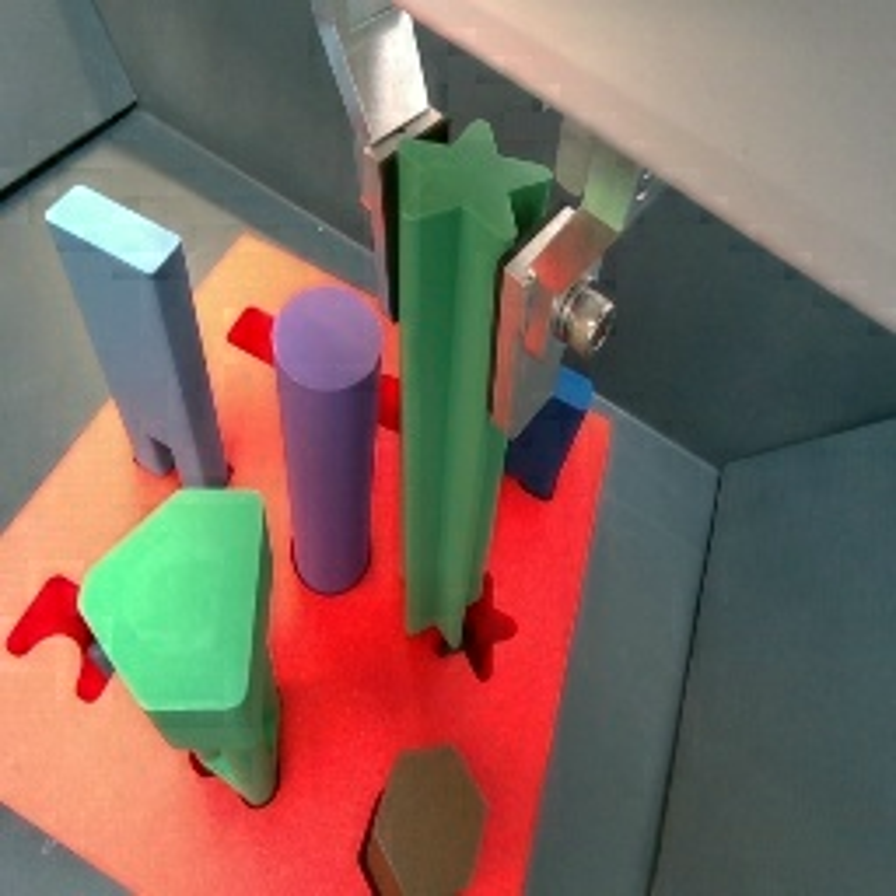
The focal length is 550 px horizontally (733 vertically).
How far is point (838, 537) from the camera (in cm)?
28.0
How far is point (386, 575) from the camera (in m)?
0.239
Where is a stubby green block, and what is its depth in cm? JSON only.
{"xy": [194, 614], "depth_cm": 11.9}
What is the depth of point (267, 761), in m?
0.172
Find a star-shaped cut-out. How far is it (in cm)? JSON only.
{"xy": [484, 635], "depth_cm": 23.5}
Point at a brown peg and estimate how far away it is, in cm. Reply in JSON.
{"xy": [428, 827], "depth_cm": 15.2}
